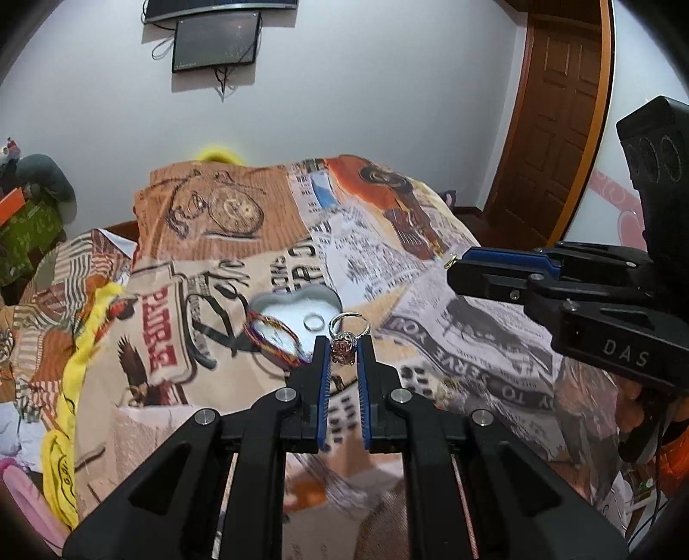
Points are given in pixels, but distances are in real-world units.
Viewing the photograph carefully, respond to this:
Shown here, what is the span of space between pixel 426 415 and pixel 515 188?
7.195 feet

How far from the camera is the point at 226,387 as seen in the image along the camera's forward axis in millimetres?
219

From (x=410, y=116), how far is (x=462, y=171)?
696 millimetres

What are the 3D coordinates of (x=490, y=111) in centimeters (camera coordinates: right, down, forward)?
(112.2, -128.2, 151.6)

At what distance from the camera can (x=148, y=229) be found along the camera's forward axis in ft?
1.366

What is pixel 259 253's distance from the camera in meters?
0.488

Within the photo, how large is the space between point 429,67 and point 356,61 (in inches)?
19.48

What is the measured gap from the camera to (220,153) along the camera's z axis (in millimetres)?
1111

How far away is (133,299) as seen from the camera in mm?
254

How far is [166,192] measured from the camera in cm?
43.5

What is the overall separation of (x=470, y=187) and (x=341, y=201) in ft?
5.824

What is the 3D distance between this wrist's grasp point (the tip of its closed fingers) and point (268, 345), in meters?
0.124

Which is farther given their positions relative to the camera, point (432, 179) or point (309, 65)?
point (432, 179)

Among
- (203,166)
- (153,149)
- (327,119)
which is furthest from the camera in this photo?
(327,119)

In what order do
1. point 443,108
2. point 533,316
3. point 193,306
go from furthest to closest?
point 443,108 > point 193,306 > point 533,316

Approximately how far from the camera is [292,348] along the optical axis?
9.49 inches

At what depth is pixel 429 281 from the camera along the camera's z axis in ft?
1.100

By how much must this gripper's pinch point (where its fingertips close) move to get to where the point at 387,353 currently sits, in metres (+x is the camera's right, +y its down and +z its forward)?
(0.039, 0.036, 0.106)

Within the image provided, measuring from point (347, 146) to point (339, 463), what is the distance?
1.510 meters

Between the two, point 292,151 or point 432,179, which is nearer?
point 292,151

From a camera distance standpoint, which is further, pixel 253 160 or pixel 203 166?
pixel 253 160

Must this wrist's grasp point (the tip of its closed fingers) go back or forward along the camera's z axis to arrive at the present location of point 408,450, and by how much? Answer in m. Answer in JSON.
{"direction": "back", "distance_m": 0.071}

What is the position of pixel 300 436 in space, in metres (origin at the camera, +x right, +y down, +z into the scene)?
(-0.013, 0.046, 0.065)

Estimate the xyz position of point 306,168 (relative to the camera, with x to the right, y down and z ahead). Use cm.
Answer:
(-12.0, -33.9, 76.6)

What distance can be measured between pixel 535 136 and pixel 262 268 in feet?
6.838

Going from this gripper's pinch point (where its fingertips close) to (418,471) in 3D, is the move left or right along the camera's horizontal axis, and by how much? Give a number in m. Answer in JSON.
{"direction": "right", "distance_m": 0.018}

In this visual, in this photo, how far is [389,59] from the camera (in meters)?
1.088
